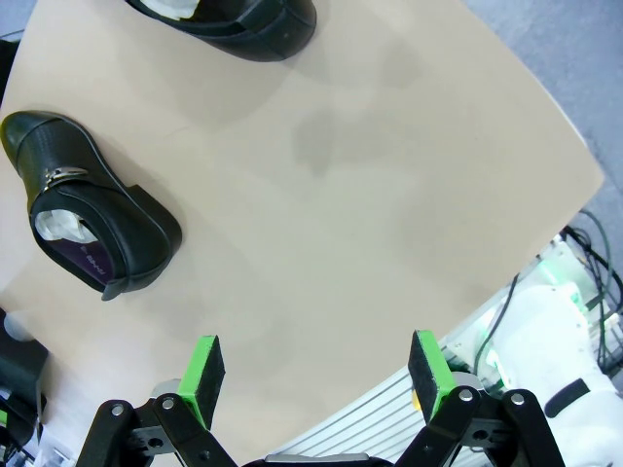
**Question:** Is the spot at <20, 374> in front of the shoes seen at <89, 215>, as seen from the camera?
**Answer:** nope

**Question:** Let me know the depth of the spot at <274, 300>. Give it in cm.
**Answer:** approximately 35.8 centimeters

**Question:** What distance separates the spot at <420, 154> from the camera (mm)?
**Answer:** approximately 276 millimeters

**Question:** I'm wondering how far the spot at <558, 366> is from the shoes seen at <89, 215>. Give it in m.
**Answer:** approximately 0.521 meters

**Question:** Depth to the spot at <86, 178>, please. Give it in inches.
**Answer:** approximately 10.3 inches

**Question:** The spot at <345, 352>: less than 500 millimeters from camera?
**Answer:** yep

